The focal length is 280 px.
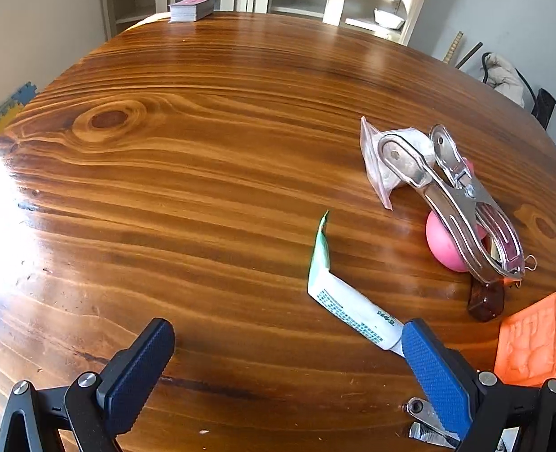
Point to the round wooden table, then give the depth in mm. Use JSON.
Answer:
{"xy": [193, 175], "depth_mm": 173}

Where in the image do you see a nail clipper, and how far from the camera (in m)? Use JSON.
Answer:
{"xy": [427, 417], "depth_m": 0.101}

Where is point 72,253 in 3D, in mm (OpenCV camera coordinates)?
(-123, 14, 132)

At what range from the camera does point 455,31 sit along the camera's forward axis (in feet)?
3.937

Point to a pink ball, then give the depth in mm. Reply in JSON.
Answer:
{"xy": [447, 249], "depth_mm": 139}

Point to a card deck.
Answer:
(191, 7)

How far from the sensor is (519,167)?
25.6cm

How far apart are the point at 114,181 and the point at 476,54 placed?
2.106 m

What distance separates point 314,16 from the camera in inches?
44.79

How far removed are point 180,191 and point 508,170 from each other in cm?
34.9

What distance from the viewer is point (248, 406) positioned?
0.103 metres

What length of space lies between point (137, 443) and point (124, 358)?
5.6cm

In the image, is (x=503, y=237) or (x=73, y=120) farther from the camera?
(x=73, y=120)

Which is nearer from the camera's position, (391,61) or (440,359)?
(440,359)

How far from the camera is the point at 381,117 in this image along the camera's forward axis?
244mm

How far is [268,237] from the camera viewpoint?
153 millimetres

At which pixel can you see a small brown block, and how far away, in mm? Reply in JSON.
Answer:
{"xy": [485, 302], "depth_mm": 124}

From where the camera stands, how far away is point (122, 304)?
0.398 ft

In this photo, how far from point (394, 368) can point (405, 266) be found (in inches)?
2.43

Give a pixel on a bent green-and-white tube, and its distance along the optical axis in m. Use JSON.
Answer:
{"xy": [343, 305], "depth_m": 0.116}

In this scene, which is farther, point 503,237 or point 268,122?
point 268,122

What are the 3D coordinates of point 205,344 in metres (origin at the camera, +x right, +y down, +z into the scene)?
(-0.034, 0.054, 0.117)

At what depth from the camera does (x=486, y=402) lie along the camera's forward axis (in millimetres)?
48
